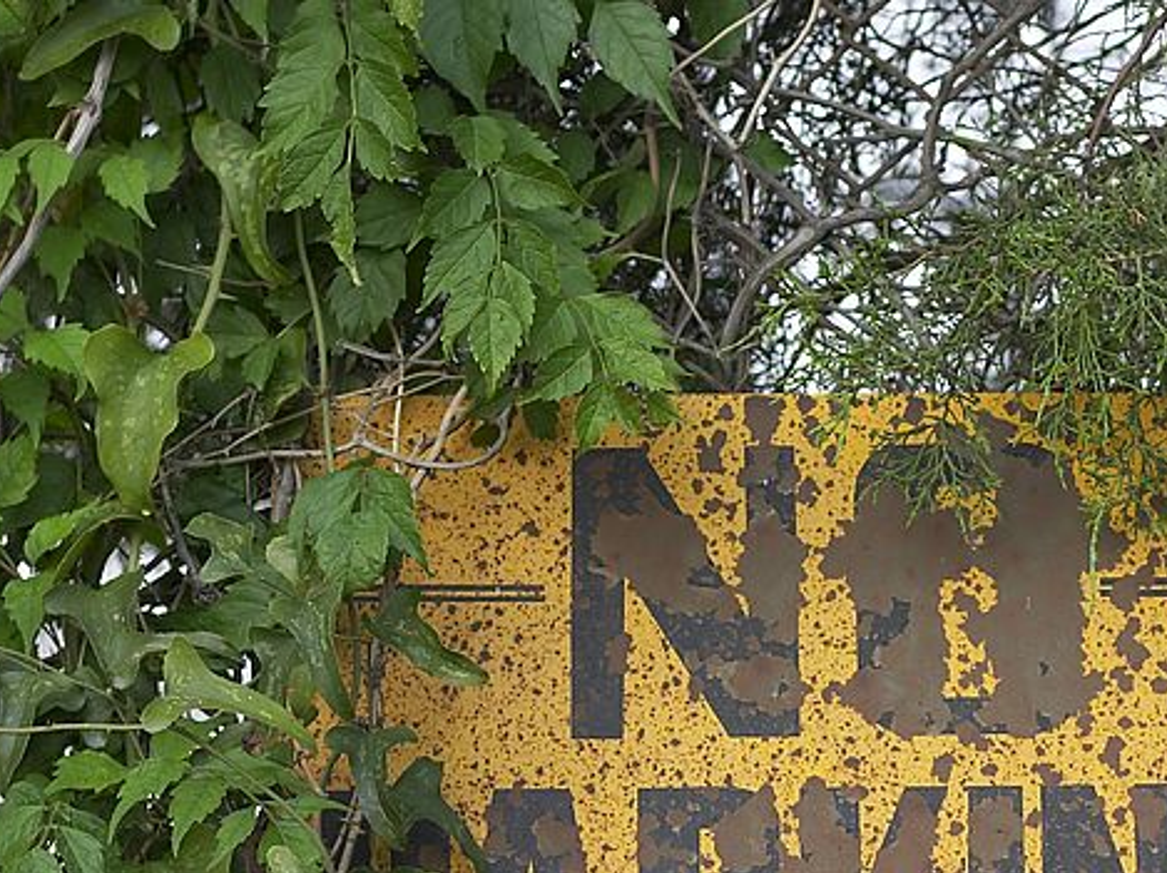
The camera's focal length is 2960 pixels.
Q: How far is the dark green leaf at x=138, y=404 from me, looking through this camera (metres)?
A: 1.33
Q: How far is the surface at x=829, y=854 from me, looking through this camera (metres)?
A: 1.40
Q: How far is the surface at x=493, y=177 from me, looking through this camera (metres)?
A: 1.34
